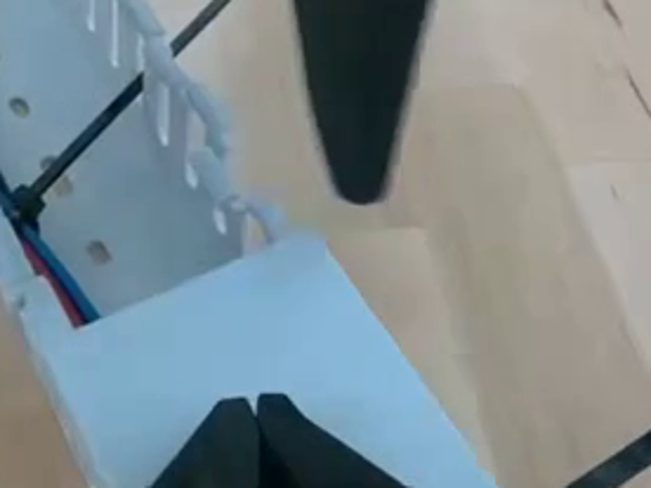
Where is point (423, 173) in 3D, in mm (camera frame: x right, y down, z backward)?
(21, -16, -180)

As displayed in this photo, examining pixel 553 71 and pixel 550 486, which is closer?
pixel 550 486

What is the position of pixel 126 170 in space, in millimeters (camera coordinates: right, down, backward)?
(-43, -16, -162)

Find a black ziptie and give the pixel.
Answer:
(116,111)

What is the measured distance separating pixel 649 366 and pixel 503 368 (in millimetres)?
30

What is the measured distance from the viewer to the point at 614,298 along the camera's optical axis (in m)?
0.173

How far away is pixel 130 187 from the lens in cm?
16.0

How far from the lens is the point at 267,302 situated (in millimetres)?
124

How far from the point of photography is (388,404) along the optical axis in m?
0.118

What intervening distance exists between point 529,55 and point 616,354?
0.256ft

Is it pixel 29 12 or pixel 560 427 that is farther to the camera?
pixel 29 12

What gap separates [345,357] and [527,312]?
6.0 centimetres

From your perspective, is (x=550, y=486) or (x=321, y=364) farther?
(x=550, y=486)

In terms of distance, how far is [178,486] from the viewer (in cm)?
7.3

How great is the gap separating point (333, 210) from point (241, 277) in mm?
51

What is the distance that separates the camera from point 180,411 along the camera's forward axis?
11.2 centimetres

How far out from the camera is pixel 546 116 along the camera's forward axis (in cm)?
19.5

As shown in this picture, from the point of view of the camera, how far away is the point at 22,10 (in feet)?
0.602
